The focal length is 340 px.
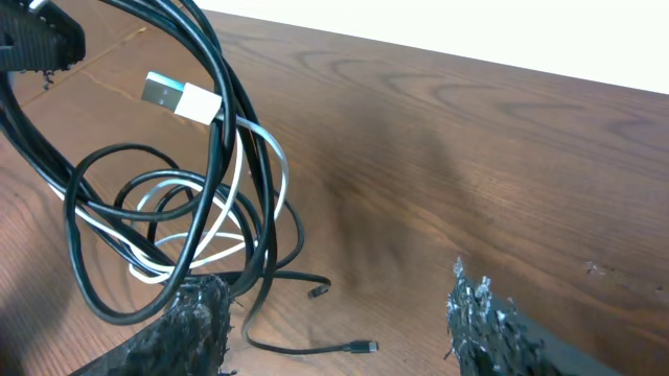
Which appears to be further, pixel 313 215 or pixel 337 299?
pixel 313 215

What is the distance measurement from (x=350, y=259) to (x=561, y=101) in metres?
0.381

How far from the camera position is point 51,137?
66.2 cm

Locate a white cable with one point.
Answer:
(283, 170)

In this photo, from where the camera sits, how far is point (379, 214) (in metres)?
0.418

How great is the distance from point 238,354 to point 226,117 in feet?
0.974

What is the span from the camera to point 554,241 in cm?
35.8

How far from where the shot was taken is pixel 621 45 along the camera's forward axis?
44.7 cm

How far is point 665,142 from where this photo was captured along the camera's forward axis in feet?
1.342

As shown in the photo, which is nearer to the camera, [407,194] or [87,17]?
[407,194]

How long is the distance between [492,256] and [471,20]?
387 mm

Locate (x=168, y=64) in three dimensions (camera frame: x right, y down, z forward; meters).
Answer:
(-0.369, -0.277, 0.766)

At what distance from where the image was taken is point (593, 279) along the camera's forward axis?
1.077ft

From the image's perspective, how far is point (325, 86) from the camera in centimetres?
60.5

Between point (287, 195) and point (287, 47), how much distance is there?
1.301 feet

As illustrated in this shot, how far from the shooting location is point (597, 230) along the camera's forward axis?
358mm

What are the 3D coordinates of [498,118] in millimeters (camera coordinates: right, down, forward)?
(238, -96, 481)

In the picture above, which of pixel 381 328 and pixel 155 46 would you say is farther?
pixel 155 46
